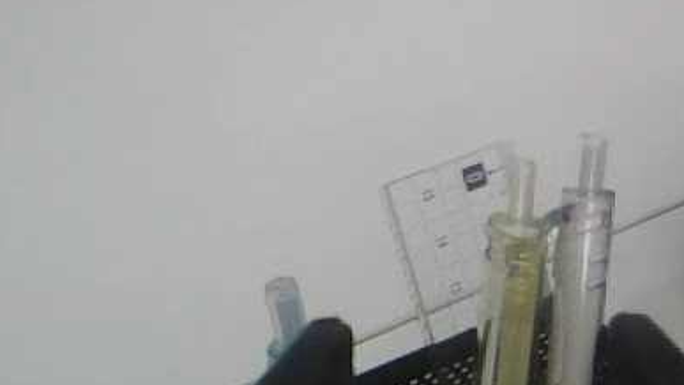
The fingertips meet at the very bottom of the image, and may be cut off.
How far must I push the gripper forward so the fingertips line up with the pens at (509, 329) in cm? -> around 3.6 centimetres
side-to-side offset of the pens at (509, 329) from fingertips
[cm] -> right: 0.6 centimetres
